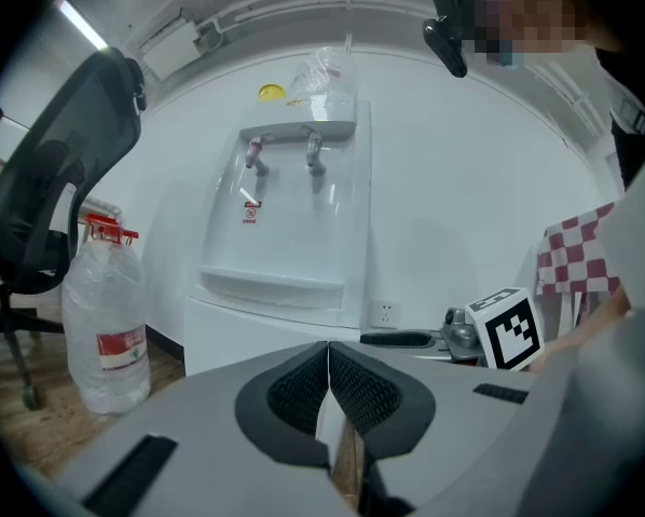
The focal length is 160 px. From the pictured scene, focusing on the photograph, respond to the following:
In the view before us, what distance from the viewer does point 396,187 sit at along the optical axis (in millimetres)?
515

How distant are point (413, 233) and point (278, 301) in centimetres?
47.2

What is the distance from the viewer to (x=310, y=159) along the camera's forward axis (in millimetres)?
230

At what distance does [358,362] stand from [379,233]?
1.554 ft

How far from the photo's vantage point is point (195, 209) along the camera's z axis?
614 mm

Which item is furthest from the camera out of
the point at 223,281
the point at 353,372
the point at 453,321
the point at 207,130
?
the point at 207,130

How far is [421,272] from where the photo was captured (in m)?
0.464

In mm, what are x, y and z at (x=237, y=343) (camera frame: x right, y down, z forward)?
(-126, 126, 209)

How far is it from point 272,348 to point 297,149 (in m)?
0.348

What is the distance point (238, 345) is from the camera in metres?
0.209

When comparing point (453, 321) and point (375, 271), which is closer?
point (453, 321)

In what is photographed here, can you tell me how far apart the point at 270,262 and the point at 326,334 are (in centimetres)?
13.9

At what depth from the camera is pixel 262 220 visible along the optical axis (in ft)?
0.883

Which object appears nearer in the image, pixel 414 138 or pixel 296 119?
pixel 296 119

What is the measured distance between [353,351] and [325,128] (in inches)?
13.63

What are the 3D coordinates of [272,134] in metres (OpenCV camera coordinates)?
(-0.091, -0.226, 0.249)

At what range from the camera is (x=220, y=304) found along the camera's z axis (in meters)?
0.218

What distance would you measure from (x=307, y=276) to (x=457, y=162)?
76.4 centimetres

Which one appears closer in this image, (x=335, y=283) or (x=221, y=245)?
(x=335, y=283)

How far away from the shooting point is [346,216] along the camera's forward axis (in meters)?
0.238

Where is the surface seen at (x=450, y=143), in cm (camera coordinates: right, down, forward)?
(55.6, -51.3, 51.6)

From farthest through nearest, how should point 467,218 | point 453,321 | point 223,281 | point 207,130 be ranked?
point 207,130 → point 467,218 → point 223,281 → point 453,321

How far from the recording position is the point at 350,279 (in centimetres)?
21.1
